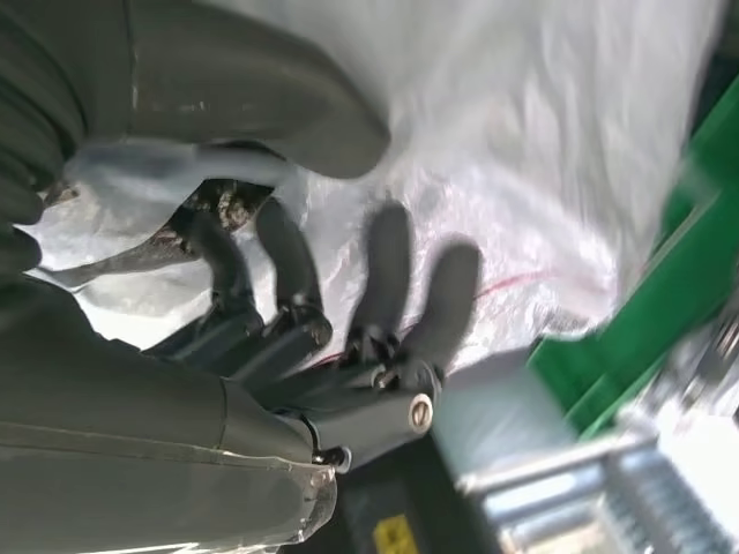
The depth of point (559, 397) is 20 inches.
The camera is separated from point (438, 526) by 13 inches.
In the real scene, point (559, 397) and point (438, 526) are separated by 9 inches, point to point.
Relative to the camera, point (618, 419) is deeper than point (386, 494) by 4 inches.
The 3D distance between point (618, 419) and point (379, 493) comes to 10 inches.
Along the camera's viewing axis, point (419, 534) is 13 inches out.
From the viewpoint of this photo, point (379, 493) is 13 inches away.
